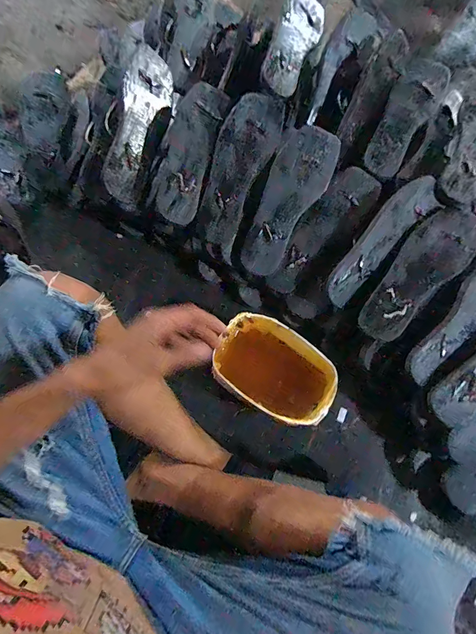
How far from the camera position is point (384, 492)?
60.1 centimetres

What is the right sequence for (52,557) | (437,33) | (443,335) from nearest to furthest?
(52,557) → (443,335) → (437,33)

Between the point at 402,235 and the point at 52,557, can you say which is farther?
the point at 402,235

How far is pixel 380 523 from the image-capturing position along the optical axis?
39.1 centimetres

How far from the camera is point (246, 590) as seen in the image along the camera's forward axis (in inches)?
16.16

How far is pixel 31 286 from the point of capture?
0.423 meters

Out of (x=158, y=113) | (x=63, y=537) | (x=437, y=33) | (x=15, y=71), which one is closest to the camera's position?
(x=63, y=537)

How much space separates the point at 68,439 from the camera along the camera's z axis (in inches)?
17.30

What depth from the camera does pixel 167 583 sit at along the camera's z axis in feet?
1.397

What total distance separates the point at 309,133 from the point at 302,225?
156 millimetres

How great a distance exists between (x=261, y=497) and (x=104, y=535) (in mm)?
203

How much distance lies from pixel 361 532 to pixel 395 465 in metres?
0.248

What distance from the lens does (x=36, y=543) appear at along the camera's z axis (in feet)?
1.007

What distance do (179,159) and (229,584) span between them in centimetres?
60.9

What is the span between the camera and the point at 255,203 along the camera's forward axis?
0.595 m

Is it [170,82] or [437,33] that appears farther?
[437,33]

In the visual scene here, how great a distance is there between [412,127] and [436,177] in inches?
3.90

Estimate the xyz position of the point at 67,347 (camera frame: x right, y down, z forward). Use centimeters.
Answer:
(-21.3, 3.8, 44.0)

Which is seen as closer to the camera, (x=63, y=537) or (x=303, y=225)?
(x=63, y=537)

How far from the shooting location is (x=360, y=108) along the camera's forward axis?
24.10 inches

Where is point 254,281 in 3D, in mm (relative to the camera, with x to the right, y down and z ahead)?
(31, -65, 640)

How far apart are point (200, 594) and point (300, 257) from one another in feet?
1.656

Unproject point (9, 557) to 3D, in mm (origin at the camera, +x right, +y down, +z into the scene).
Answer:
(-172, 181, 264)
